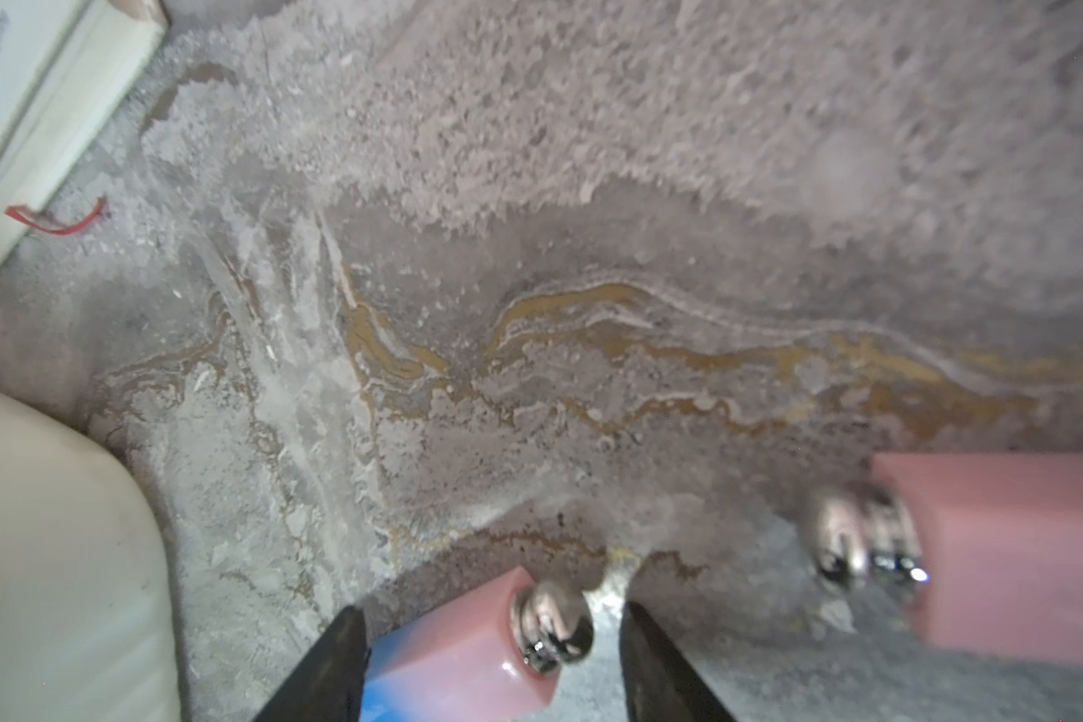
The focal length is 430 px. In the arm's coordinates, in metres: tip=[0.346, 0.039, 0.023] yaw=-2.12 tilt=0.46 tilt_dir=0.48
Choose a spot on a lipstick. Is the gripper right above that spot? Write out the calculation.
Lipstick: pixel (468, 659)
Where the gripper would land: (498, 630)
Offset right in the picture ≈ -0.003 m
Offset up in the picture ≈ -0.002 m
Picture right, in the arm's axes = (cos(yaw), sin(yaw)) = (cos(-2.12), sin(-2.12)) = (-0.522, -0.853)
Picture up, in the arm's axes = (-sin(yaw), cos(yaw)) = (0.853, -0.522)
Move = offset right * picture right + offset up * picture up = -0.003 * (-0.522, -0.853) + (-0.002) * (0.853, -0.522) = (0.000, 0.004) m
Goal = tip + move = (0.346, 0.039) + (0.000, 0.004) = (0.346, 0.043) m
Length of the move = sqrt(0.000^2 + 0.004^2) = 0.004 m
Lined up (within 0.02 m)? 0.004 < 0.02, so yes
